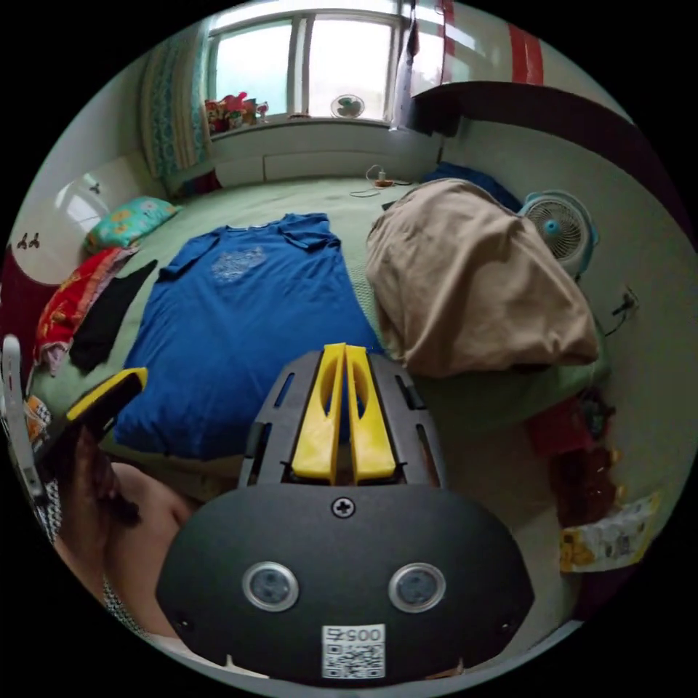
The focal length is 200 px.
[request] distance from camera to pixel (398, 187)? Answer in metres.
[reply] 1.120
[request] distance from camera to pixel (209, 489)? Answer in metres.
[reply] 0.520
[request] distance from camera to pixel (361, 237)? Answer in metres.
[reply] 0.533
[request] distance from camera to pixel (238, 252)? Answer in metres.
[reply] 0.486
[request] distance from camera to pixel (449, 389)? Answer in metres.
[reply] 0.292
